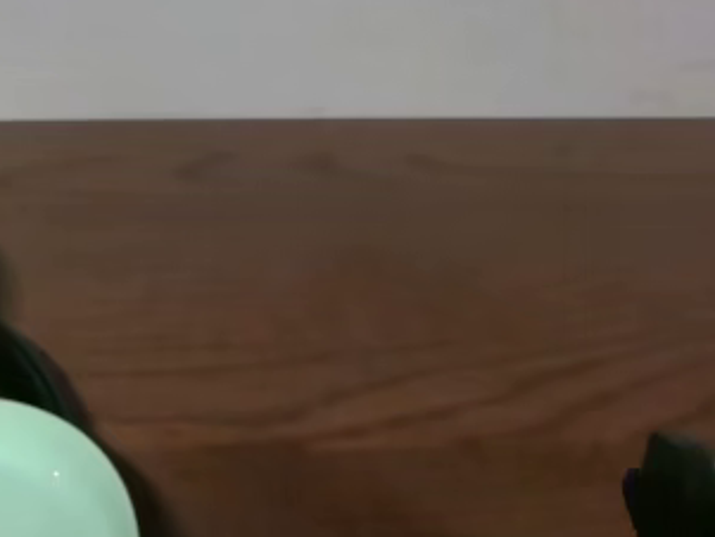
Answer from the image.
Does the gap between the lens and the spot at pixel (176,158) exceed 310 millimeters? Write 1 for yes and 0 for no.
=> 1
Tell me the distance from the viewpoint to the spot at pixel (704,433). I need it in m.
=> 0.379
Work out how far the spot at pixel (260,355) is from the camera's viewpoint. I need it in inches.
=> 15.2
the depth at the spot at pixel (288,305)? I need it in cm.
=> 42.3
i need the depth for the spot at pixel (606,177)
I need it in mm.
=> 602
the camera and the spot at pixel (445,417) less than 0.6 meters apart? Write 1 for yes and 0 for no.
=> 1
